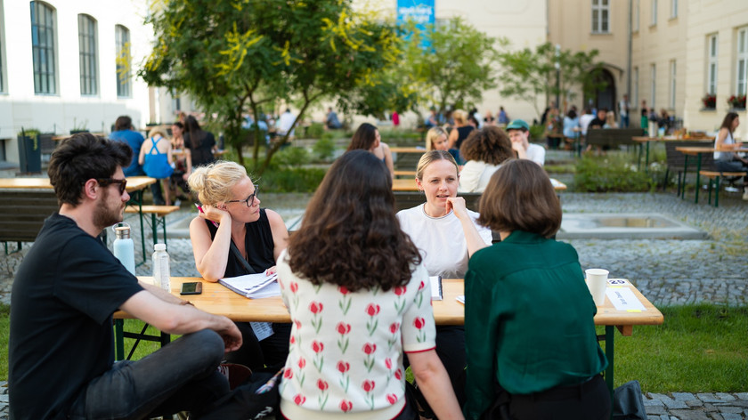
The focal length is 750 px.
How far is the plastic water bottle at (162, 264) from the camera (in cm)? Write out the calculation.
Edge pixels: (163, 243), (164, 290)
Physical size ~ 21.1 cm
Size in pixels = sqrt((164 - 163)**2 + (290 - 243)**2) = 47 px
Distance from the camera = focal length * physical size / size in pixels = 750 * 21.1 / 47 = 336.7 cm
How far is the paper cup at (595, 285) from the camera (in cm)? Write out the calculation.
Edge pixels: (597, 268), (597, 306)
Physical size ~ 15.5 cm
Size in pixels = 306 - 268 = 38 px
Distance from the camera = focal length * physical size / size in pixels = 750 * 15.5 / 38 = 305.9 cm
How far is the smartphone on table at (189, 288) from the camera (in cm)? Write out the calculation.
Edge pixels: (180, 289), (202, 287)
Physical size ~ 9.7 cm
Size in pixels = sqrt((202 - 180)**2 + (289 - 287)**2) = 22 px
Distance from the camera = focal length * physical size / size in pixels = 750 * 9.7 / 22 = 330.7 cm
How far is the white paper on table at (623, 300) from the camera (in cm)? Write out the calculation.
Edge pixels: (606, 288), (646, 309)
Physical size ~ 18.7 cm
Size in pixels = sqrt((646 - 606)**2 + (309 - 288)**2) = 45 px
Distance from the camera = focal length * physical size / size in pixels = 750 * 18.7 / 45 = 311.7 cm
